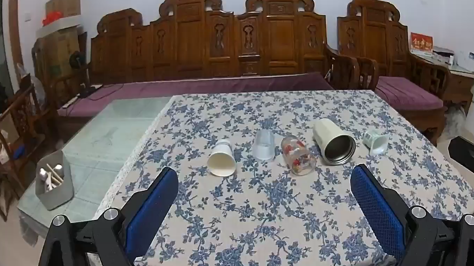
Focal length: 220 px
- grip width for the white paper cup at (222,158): 0.07 m
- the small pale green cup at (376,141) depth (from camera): 0.56 m
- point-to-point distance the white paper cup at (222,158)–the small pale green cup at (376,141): 0.42 m
